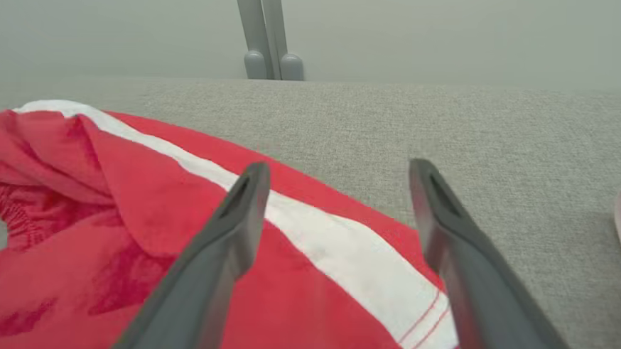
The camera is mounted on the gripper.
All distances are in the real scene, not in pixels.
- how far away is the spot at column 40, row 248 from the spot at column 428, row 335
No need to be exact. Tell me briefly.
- Around 15 centimetres, point to point.
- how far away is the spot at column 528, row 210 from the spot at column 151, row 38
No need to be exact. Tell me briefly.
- Around 66 centimetres, point to point.
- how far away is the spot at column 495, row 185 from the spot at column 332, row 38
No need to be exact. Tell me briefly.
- Around 44 centimetres, point to point.
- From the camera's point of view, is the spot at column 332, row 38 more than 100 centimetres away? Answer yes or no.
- No
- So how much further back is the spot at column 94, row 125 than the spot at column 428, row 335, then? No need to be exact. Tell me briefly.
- About 3 centimetres.
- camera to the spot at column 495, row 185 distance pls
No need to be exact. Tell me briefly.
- 21 centimetres, roughly.
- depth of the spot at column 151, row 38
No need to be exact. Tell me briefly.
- It's about 63 centimetres away.
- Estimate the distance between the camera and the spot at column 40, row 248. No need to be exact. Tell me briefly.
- About 13 centimetres.
